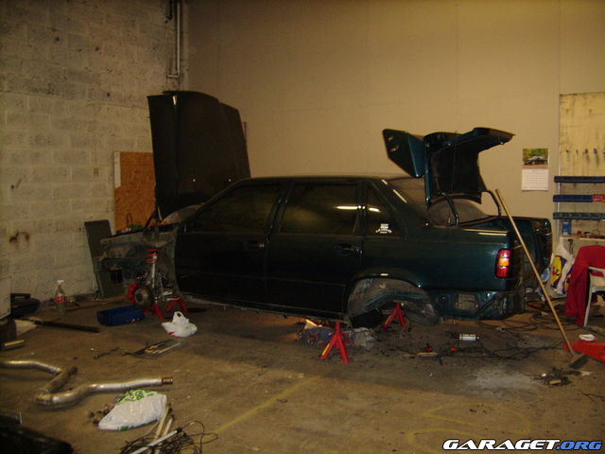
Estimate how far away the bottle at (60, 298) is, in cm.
668.8
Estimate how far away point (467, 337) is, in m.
5.629
